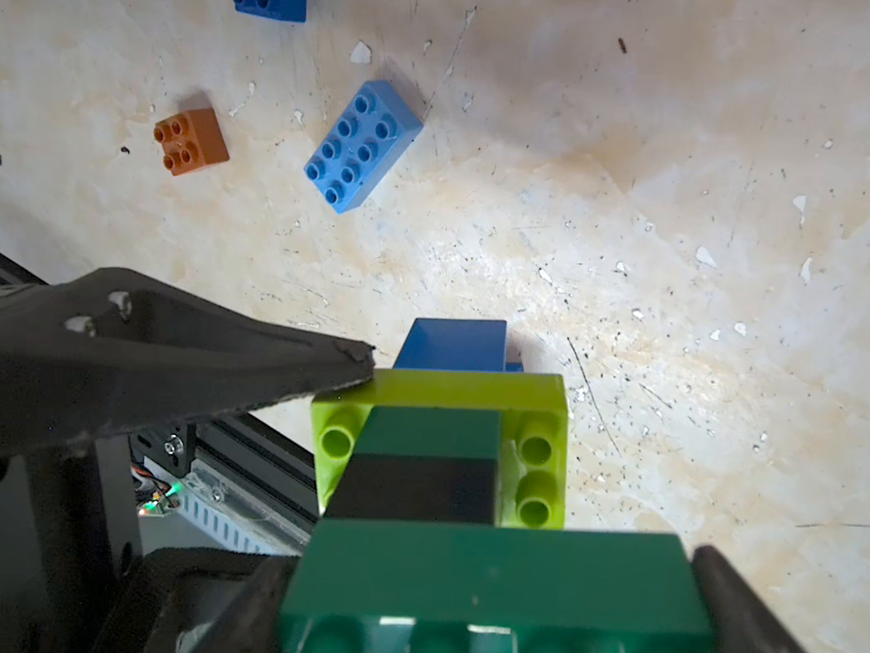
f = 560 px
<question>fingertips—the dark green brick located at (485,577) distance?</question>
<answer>0.9 centimeters</answer>
